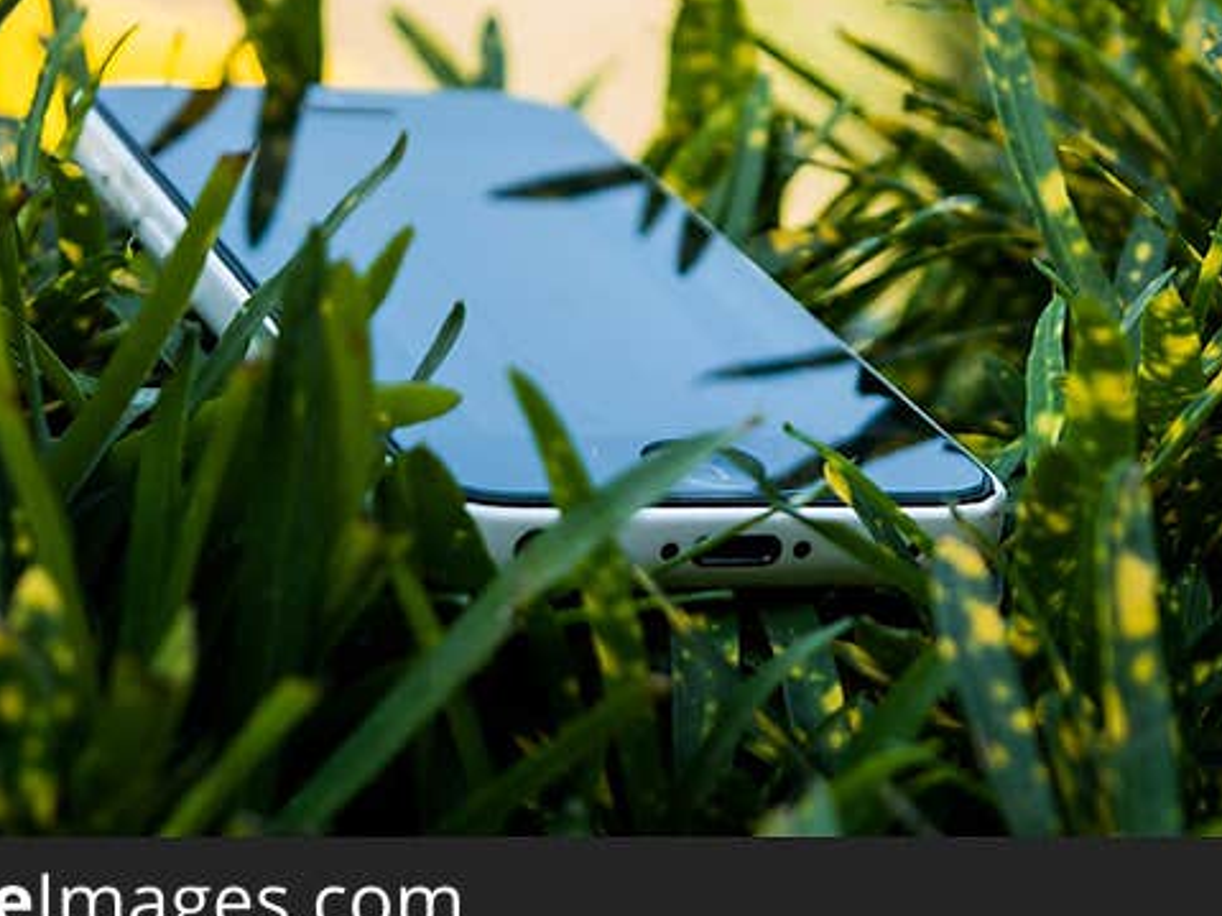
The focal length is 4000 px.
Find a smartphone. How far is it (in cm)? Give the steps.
Position in the image: (559, 322)
Edges: (108, 85), (996, 529)
Size in the image = sqrt((996 - 108)**2 + (529 - 85)**2) = 993 px
Actual size ~ 12.8 cm
Distance from the camera = focal length * actual size / size in the image = 4000 * 12.8 / 993 = 51.6 cm
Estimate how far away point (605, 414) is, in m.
0.491
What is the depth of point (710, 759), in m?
0.413
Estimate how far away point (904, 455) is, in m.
0.470
